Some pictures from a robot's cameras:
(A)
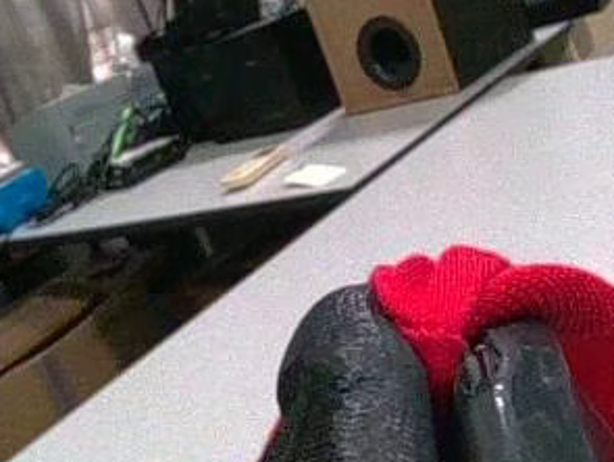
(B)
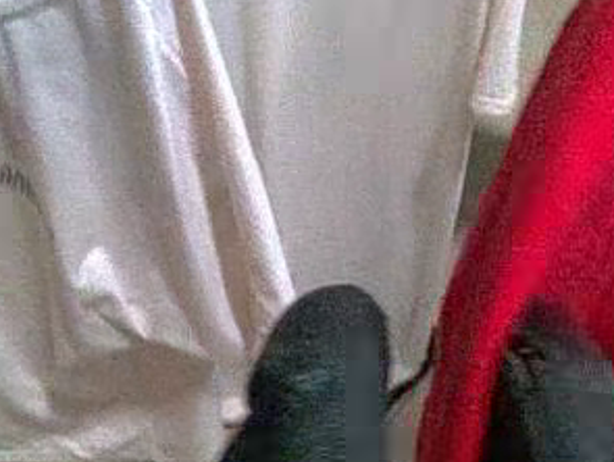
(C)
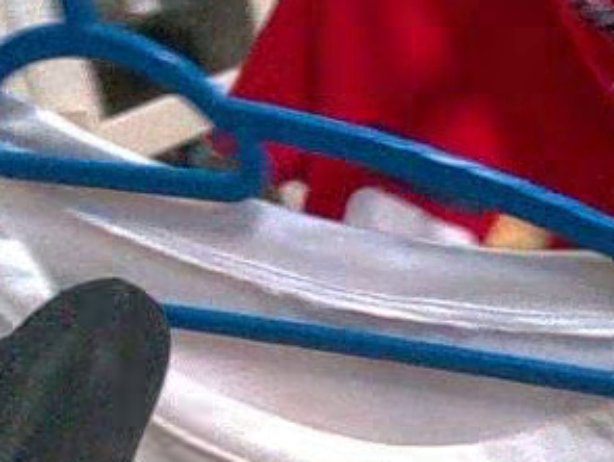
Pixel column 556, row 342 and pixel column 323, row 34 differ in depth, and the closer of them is pixel column 556, row 342.
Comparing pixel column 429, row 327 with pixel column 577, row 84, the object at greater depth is pixel column 577, row 84.
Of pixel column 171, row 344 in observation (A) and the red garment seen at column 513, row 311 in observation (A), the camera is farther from pixel column 171, row 344 in observation (A).
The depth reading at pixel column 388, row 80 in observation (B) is 32.4 inches.
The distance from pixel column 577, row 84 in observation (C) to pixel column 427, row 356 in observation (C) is 6.5 inches.
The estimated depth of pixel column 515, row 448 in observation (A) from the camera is 2.5 inches.
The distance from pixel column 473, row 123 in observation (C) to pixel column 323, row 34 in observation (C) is 3.0 inches.
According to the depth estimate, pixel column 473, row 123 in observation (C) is 13.8 inches from the camera.
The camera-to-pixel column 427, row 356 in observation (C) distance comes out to 7.7 inches.
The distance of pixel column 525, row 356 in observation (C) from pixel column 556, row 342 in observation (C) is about 0.3 inches.
